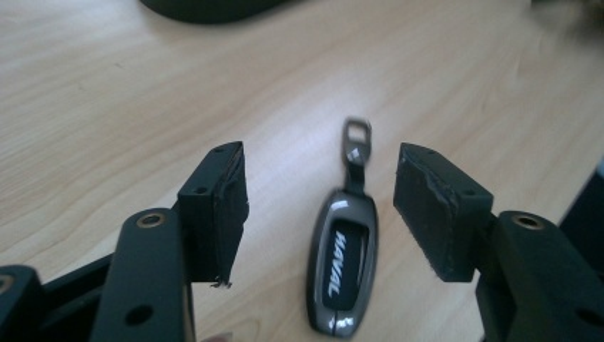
Input: How far into the scene is the car key fob at x=342, y=274, counting from the camera? A rough figure will do.
Output: I'd estimate 19 centimetres.
Input: Could you estimate how far point x=4, y=230 is from the camera? A rough figure will do.
Output: 18 centimetres.
Input: Distance from point x=195, y=161 to the car key fob at x=342, y=274? A rough figure will do.
Output: ~12 centimetres
Input: What's the distance to point x=49, y=46 from the camera position? A rough figure will do.
Output: It's 24 centimetres away.
Input: What's the depth to point x=151, y=30? A rough figure will do.
Output: Somewhere near 26 centimetres.
Input: Does point x=420, y=20 fall at a range of less than 20 centimetres from the camera? Write 1 for yes and 0 for no.
Output: 0
Input: What's the camera depth reading for point x=195, y=161? A rough figure will do.
Output: It's 22 centimetres away.
Input: How much extra depth does point x=221, y=46 have over point x=177, y=153? A rough figure will do.
Output: Depth difference is 5 centimetres.
